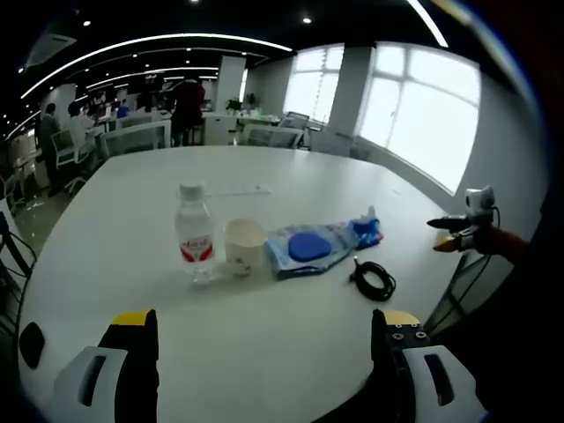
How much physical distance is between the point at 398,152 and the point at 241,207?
235.1 centimetres

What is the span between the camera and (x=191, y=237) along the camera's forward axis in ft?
0.770

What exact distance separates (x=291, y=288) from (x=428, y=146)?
230.5 cm

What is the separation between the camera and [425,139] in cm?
149.6

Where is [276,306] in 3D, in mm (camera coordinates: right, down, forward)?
(0, 135, 280)

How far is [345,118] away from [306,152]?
2153mm

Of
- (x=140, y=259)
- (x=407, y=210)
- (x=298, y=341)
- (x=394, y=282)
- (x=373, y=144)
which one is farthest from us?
(x=373, y=144)

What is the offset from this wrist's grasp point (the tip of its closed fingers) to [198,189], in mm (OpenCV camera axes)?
(-92, -91, 86)

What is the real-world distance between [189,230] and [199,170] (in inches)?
18.29

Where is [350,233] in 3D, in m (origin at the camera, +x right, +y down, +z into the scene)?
(0.184, 0.027, 0.441)

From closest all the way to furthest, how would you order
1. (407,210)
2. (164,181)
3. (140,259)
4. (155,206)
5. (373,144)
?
(140,259) → (155,206) → (164,181) → (407,210) → (373,144)

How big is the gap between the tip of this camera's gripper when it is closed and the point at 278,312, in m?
0.174

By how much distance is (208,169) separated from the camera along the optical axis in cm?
62.7

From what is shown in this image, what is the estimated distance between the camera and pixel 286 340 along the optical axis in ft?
0.774

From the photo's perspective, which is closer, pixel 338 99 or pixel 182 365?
pixel 182 365

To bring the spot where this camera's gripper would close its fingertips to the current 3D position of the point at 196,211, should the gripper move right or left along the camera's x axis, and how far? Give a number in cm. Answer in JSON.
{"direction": "left", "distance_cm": 9.9}

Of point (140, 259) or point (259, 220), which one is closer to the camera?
point (140, 259)

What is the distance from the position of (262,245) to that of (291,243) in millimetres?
95

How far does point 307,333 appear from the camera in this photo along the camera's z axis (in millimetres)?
248

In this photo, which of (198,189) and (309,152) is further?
(309,152)

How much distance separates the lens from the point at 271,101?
164.54 inches

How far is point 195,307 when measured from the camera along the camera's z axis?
25.4cm

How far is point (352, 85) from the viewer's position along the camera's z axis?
6.911 ft

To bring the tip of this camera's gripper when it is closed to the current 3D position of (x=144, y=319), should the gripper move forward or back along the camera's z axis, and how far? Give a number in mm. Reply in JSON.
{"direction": "back", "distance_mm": 47}

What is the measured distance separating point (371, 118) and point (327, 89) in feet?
3.685

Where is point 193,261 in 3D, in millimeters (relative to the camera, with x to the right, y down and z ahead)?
(-127, 59, 261)

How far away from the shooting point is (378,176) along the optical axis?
0.873 meters
